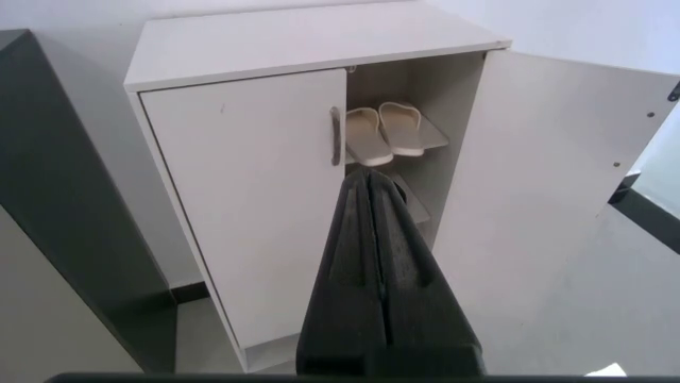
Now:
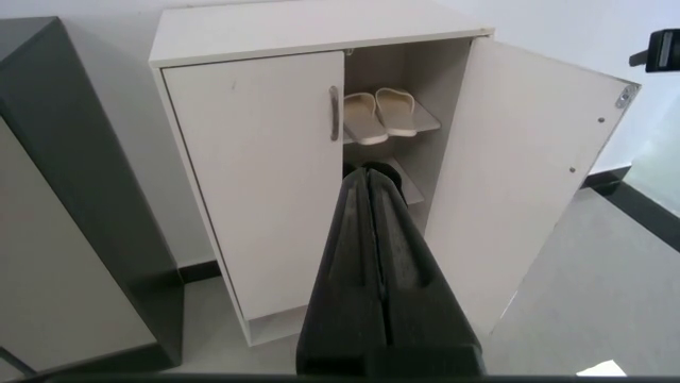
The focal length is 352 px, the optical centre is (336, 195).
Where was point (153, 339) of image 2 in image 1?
[141, 372]
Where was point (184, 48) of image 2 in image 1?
[166, 67]
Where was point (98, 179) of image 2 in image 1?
[77, 206]
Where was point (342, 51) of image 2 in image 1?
[344, 69]
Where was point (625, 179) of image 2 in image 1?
[633, 186]
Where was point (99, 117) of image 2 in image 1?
[79, 136]
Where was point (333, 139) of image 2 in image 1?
[334, 164]
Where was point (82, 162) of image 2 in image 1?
[57, 189]
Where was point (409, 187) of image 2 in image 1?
[414, 205]
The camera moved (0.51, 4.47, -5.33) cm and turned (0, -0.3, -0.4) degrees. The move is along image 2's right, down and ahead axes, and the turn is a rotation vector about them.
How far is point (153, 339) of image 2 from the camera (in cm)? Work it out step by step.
Match in image 1: (141, 372)
Lens distortion: small
Without the rotation = (141, 372) rotated by (0, 0.3, 0.4) degrees = (142, 370)
Shift in y = 370 - 339 = 31 px
Pixels from centre = 370 - 195 = 175 px
Depth = (focal length * move down - pixels from centre * move ahead) / shift = (352 * 4.47 - 175 * (-5.33)) / 31 = (1573.44 - (-932.75)) / 31 = 2506.19 / 31 = 80.8 cm
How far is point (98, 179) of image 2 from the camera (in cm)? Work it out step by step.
Match in image 1: (77, 206)
Lens distortion: small
Without the rotation = (77, 206) rotated by (0, 0.3, 0.4) degrees = (80, 204)
Shift in y = 204 - 179 = 25 px
Pixels from centre = 204 - 195 = 9 px
Depth = (focal length * move down - pixels from centre * move ahead) / shift = (352 * 4.47 - 9 * (-5.33)) / 25 = (1573.44 - (-47.97)) / 25 = 1621.41 / 25 = 64.9 cm
